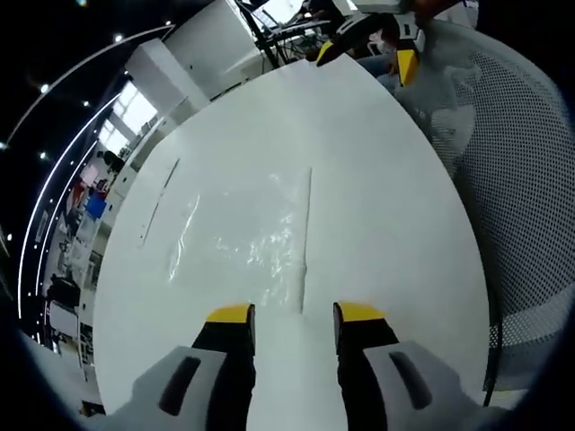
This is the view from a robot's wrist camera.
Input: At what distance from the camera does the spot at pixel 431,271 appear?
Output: 12.6cm
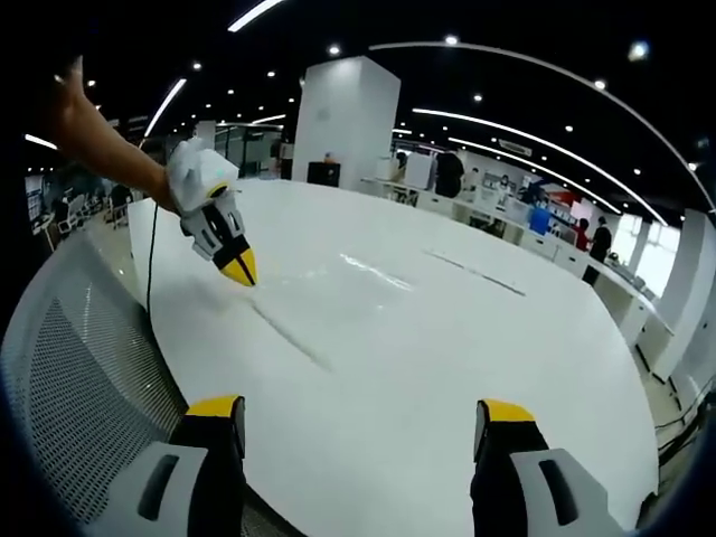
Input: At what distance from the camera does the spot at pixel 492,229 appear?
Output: 358.1cm
